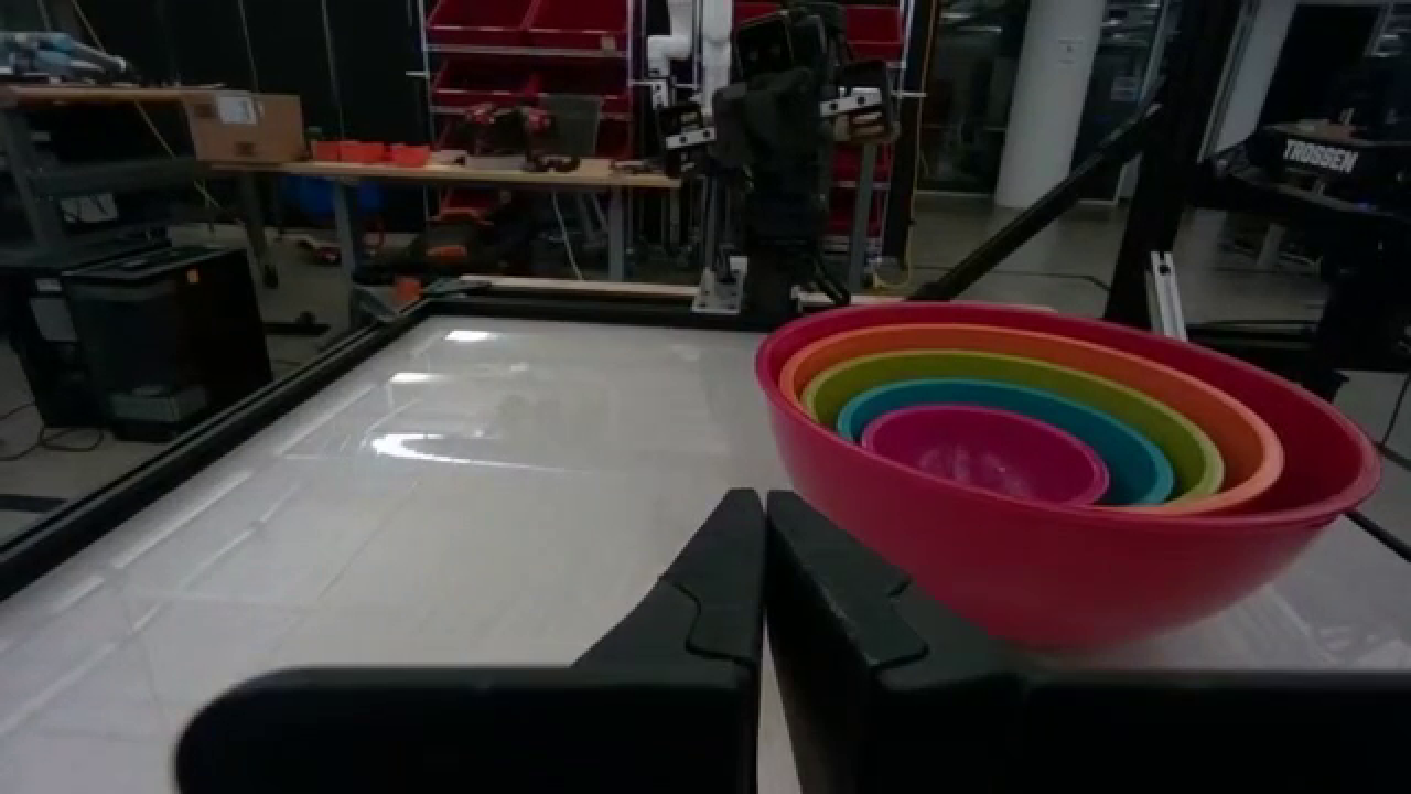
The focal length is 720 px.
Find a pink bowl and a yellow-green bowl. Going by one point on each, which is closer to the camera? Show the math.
Pink bowl: pixel (982, 455), depth ≈ 39.0 cm
Yellow-green bowl: pixel (1196, 455), depth ≈ 32.3 cm
Depths: 32.3 < 39.0
Closer to the camera: yellow-green bowl
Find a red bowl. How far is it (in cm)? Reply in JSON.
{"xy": [1037, 576], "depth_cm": 25.1}
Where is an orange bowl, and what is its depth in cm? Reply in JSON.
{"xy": [1251, 448], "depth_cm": 30.8}
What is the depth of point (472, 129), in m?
2.988
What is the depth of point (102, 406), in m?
2.233
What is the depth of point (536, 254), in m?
2.979
